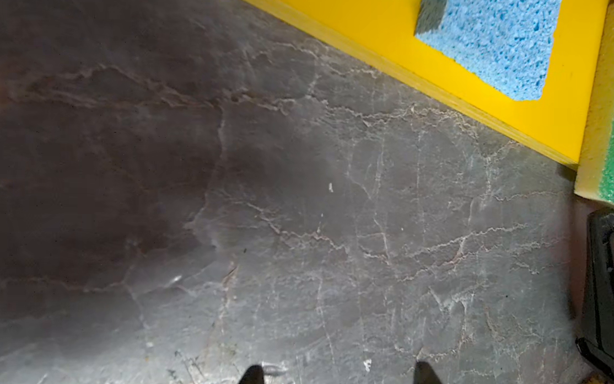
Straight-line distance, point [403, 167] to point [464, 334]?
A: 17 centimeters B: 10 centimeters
B: 10 centimeters
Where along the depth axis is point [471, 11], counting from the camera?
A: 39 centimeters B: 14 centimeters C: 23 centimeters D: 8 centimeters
B: 14 centimeters
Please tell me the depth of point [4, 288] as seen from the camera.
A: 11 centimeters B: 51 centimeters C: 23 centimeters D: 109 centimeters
A: 11 centimeters
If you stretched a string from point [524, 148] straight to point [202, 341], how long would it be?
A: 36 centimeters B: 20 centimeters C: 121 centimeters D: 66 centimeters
B: 20 centimeters
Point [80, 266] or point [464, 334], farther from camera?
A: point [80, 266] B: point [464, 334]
B: point [464, 334]
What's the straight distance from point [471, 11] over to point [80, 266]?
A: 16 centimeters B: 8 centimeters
A: 16 centimeters
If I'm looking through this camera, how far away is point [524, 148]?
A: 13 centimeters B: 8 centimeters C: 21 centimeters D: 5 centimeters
C: 21 centimeters
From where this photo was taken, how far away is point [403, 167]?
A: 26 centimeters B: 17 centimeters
B: 17 centimeters
